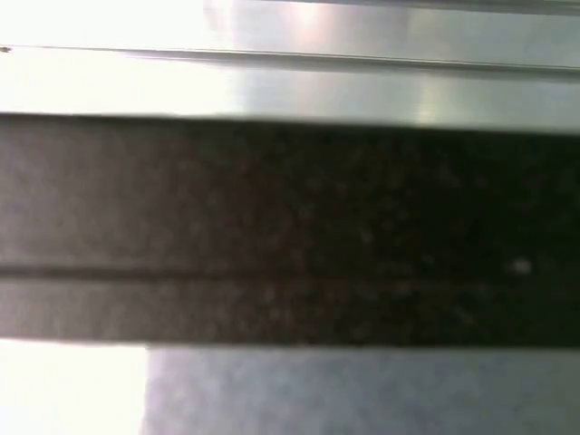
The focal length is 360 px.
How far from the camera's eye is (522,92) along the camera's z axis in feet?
0.651

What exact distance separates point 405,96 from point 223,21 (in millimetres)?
109

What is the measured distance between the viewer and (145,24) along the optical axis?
195mm

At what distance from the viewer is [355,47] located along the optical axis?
7.75 inches

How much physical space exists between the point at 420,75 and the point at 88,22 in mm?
185

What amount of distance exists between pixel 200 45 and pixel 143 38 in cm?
3.1

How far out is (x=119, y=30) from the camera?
0.194 metres

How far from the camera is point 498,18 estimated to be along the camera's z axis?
20.0 centimetres

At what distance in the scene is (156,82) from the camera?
0.640 feet

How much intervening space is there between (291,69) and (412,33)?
71 millimetres

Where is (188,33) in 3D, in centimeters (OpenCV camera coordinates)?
(-5.6, -10.4, 19.5)

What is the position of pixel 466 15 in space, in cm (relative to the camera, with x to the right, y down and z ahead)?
(9.9, -11.6, 19.9)

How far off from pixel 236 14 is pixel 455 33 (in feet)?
0.403

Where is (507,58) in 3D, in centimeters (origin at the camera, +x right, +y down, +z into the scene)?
(12.2, -9.2, 19.9)

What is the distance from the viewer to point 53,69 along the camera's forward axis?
0.637ft

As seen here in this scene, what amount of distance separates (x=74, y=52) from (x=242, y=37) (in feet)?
0.305

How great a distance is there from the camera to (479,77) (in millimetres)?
198

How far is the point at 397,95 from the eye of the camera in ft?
0.646
